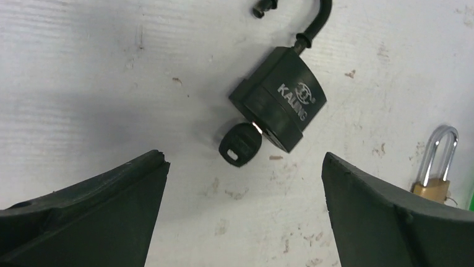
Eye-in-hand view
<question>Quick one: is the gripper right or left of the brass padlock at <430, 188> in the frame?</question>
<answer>left</answer>
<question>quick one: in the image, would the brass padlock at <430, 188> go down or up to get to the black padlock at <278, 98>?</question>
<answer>up</answer>
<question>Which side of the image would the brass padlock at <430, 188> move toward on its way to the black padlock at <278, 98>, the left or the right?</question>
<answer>left</answer>
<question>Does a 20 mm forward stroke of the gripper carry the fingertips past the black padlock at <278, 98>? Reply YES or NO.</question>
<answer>NO</answer>
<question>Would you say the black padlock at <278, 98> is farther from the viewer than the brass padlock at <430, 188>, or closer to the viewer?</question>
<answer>closer</answer>
